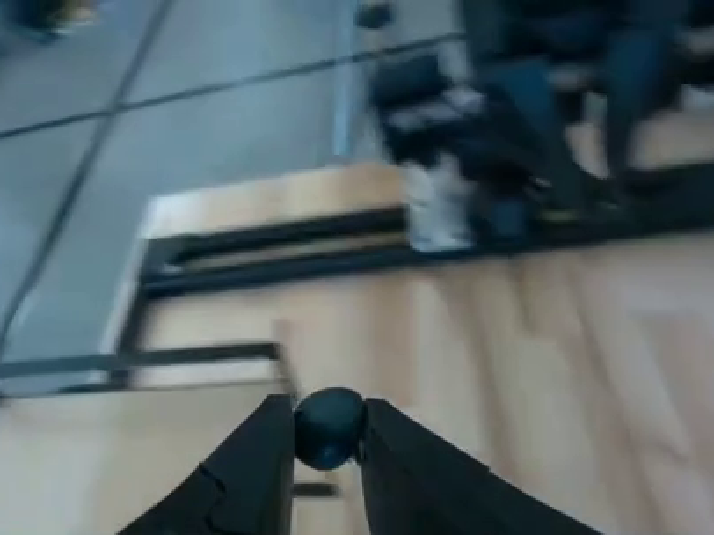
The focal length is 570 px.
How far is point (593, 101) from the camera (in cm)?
27.7
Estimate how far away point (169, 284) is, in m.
0.61
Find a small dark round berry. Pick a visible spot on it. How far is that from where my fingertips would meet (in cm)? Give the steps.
Where the fingertips would meet: at (326, 422), depth ≈ 11.0 cm
Small dark round berry: at (326, 432), depth ≈ 9.8 cm
Forward = object depth − fingertip depth = 9.8 − 11.0 = -1.2 cm
Right of the fingertips ≈ -0.1 cm
Down from the fingertips ≈ 0.0 cm
Straight-line distance = √(forward² + right² + down²) = √((-1.2)² + (-0.1)² + 0.0²) = 1.2 cm
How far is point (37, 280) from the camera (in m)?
2.12
